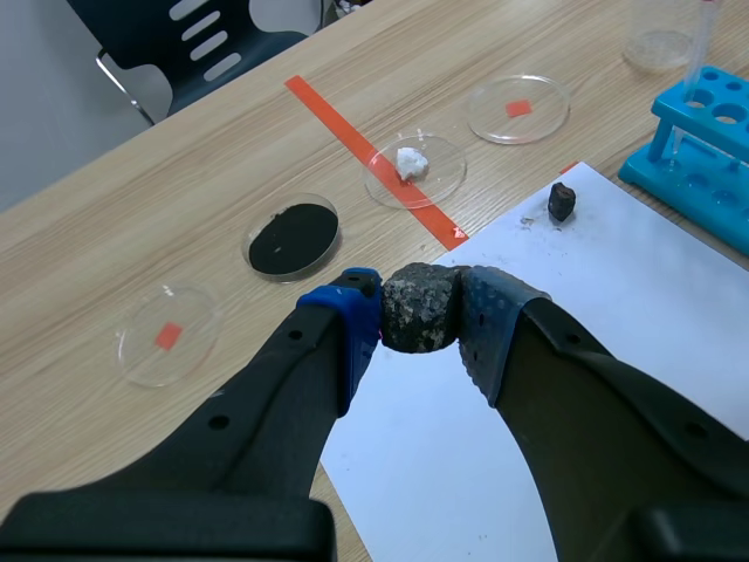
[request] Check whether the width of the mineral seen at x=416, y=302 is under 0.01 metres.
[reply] Nope
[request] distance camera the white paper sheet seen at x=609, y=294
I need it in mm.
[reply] 312 millimetres
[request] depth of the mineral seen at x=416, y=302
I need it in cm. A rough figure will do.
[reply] 13 centimetres
